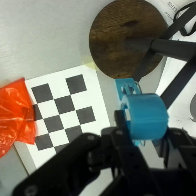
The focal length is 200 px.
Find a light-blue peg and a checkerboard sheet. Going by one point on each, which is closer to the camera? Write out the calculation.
Light-blue peg: at (148, 117), depth: about 13.3 cm
Checkerboard sheet: at (65, 109), depth: about 47.3 cm
Depths: 13.3 < 47.3
Answer: light-blue peg
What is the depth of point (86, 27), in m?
0.420
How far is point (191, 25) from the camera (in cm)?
42.5
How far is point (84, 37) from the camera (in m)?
0.426
